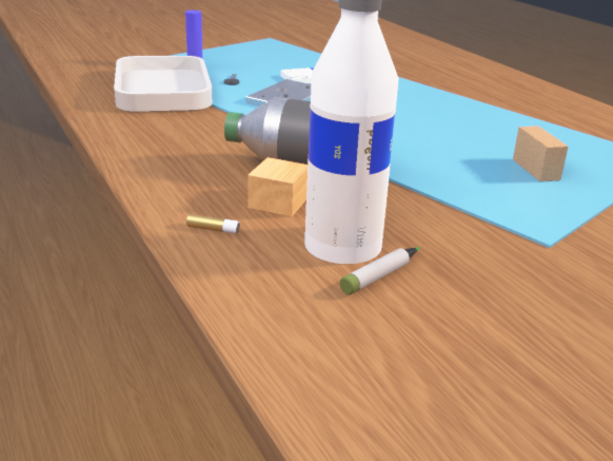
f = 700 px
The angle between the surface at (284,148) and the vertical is 3°.
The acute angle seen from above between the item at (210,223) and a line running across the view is 14°.
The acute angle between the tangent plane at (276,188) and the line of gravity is 0°.
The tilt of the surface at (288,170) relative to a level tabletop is 0°.
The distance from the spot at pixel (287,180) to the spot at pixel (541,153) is 270mm.
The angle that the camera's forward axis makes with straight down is 61°.
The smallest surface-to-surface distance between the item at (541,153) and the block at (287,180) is 240mm.
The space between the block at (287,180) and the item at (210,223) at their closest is 40mm.
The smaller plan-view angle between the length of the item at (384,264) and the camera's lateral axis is 44°.
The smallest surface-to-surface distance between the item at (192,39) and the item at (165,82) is 6mm.
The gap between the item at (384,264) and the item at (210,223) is 113mm.
